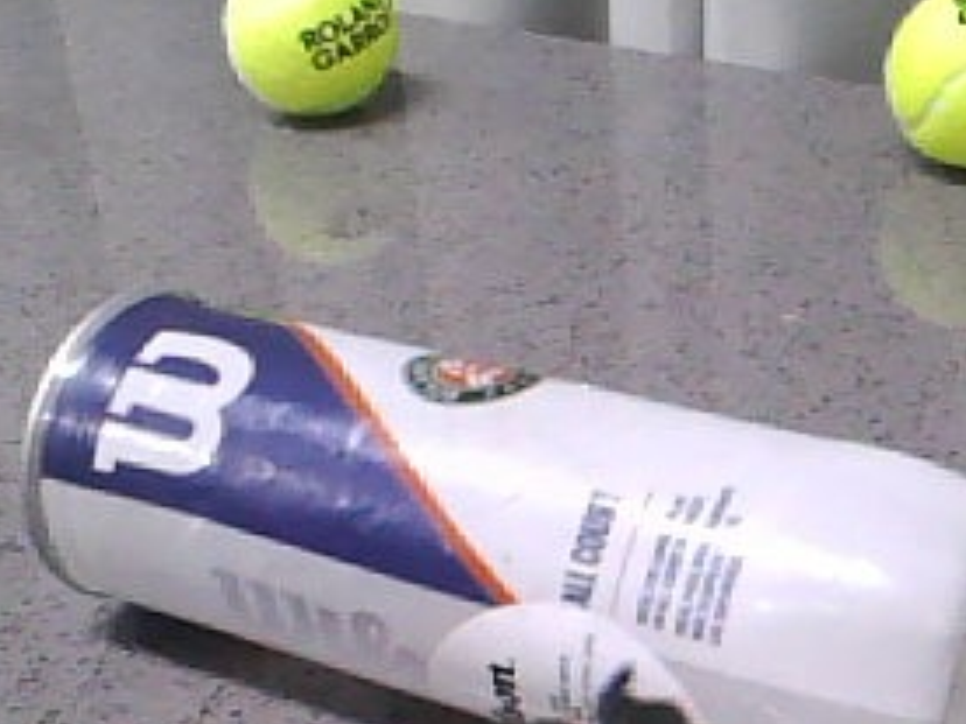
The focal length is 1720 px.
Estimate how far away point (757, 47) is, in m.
0.737
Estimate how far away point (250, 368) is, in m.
0.365
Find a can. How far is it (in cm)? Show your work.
Location: (484, 540)
Edges: (465, 707), (571, 381)
Apparent span = √((571 - 465)² + (707 - 381)²) = 343 px
Physical span ≈ 6.9 cm
Depth = focal length × physical span / apparent span = 1720 × 6.9 / 343 = 34.6 cm
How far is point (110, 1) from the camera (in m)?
0.860
